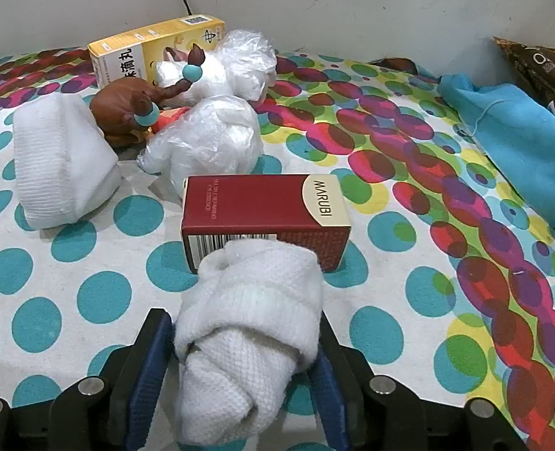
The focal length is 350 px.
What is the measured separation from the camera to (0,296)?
0.380ft

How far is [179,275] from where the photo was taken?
5.31 inches

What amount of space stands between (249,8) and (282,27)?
33 millimetres

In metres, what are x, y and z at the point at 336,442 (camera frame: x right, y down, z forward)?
(0.015, 0.050, 0.070)

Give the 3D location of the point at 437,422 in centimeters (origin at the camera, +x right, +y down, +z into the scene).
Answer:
(4.0, 4.7, 6.9)

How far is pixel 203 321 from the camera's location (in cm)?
8.5

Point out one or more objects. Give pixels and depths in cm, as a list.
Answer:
- red MARUBI carton (266, 214): 12.3 cm

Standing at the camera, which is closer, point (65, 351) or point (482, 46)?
point (65, 351)

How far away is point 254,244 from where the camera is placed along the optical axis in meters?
0.104

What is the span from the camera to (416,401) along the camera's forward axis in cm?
7.1

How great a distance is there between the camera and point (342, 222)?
123 millimetres

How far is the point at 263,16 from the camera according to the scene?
0.268m

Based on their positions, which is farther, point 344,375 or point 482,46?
point 482,46

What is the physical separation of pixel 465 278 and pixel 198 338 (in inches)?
4.89

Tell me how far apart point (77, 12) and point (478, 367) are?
16.23 inches

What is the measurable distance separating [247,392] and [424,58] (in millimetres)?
315

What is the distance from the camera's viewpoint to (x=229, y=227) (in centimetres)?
11.8

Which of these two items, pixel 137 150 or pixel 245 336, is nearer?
pixel 245 336
